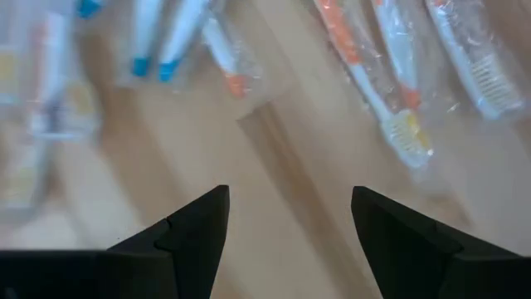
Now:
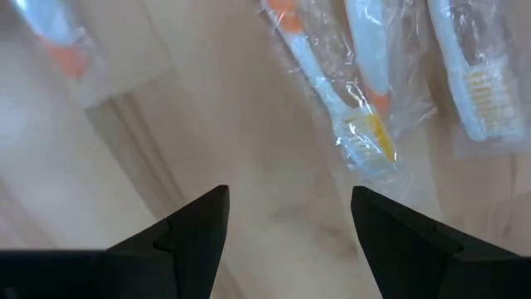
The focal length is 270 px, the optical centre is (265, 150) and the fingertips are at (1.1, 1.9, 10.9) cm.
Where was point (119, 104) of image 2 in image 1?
[262, 111]
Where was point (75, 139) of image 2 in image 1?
[231, 143]
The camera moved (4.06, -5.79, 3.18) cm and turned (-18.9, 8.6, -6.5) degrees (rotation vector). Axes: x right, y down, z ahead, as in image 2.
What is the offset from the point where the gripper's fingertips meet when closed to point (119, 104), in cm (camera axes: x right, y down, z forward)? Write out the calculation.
Same point in image 1: (262, 111)
Lens distortion: small
Without the rotation = (262, 111) rotated by (18.9, -8.6, 6.5) degrees = (229, 8)
Shift in x = 229 - 119 = 110 px
Pixels from centre = 229 - 265 = -36 px
Depth = (focal length * move right - pixels from centre * move ahead) / shift = (270 * 4.06 - (-36) * 3.18) / 110 = (1096.2 - (-114.48)) / 110 = 1210.68 / 110 = 11.0 cm
Right of the camera = (x - centre x) * depth / focal length = (119 - 265) * 11.0 / 270 = -5.9 cm
Down from the camera = (y - centre y) * depth / focal length = (104 - 150) * 11.0 / 270 = -1.9 cm
From the fingertips = (right, down, depth) - fingertips = (-5.9, -1.9, 11.0) - (1.1, 1.9, 10.9) = (-7.0, -3.8, 0.1) cm
Would the fingertips close on that exact spot? no
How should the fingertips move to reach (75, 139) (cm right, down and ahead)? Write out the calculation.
Same point in image 1: (231, 143)
Lens distortion: small
Without the rotation = (231, 143) rotated by (18.9, -8.6, 6.5) degrees = (191, 41)
Shift in x = 191 - 75 = 116 px
Pixels from centre = 191 - 265 = -74 px
Depth = (focal length * move right - pixels from centre * move ahead) / shift = (270 * 4.06 - (-74) * 3.18) / 116 = (1096.2 - (-235.32)) / 116 = 1331.52 / 116 = 11.5 cm
Right of the camera = (x - centre x) * depth / focal length = (75 - 265) * 11.5 / 270 = -8.1 cm
Down from the camera = (y - centre y) * depth / focal length = (139 - 150) * 11.5 / 270 = -0.5 cm
From the fingertips = (right, down, depth) - fingertips = (-8.1, -0.5, 11.5) - (1.1, 1.9, 10.9) = (-9.2, -2.4, 0.6) cm
Would the fingertips close on that exact spot? no
